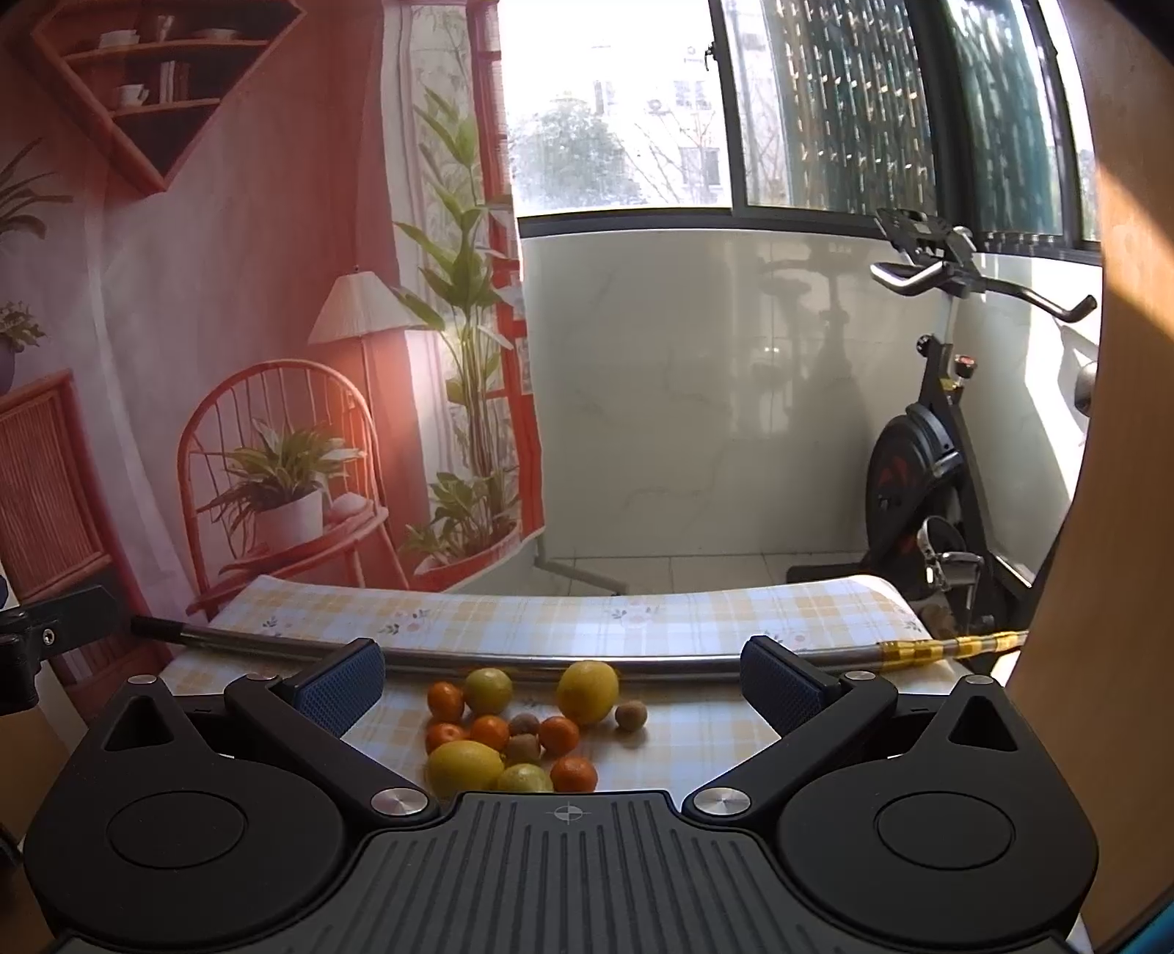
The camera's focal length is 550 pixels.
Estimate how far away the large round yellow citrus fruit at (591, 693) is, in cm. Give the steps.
Real span: about 5.3 cm
Opposite edges: (562, 674), (611, 706)
Span in the image = sqrt((611 - 562)^2 + (706 - 674)^2) = 59 px
Distance from the camera = focal length * real span / span in the image = 550 * 5.3 / 59 = 49.4 cm
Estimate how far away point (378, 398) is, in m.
1.017
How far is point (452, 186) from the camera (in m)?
1.030
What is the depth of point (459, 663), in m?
0.542
